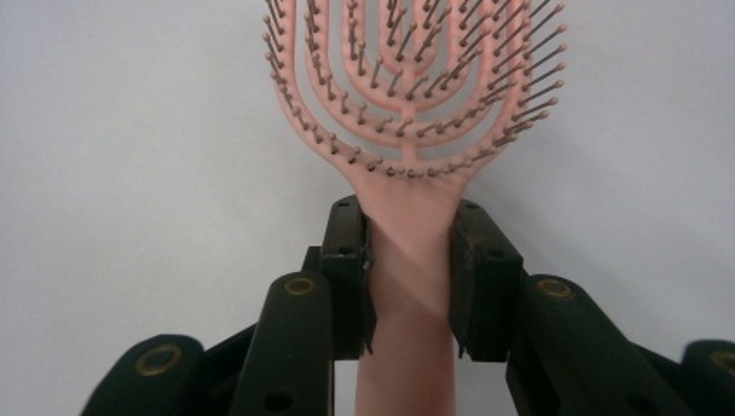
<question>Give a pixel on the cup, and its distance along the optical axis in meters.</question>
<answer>not in this picture</answer>
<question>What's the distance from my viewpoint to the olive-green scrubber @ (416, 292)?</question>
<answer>olive-green scrubber not visible</answer>
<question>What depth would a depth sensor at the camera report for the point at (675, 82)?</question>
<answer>roughly 0.182 m</answer>
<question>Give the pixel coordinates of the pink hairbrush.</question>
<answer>(408, 96)</answer>
